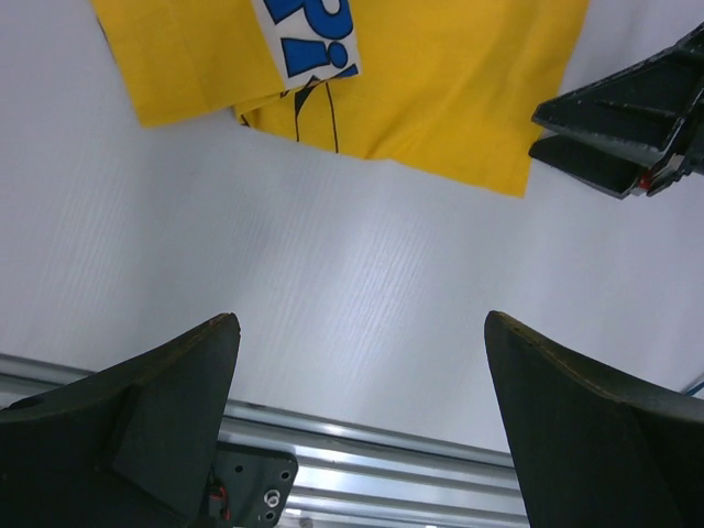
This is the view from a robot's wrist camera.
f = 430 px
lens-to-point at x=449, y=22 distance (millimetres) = 322
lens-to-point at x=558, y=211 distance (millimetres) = 394
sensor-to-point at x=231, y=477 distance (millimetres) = 356
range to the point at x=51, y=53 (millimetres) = 259
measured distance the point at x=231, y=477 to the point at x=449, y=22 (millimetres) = 402
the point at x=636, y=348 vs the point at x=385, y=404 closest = point at x=385, y=404
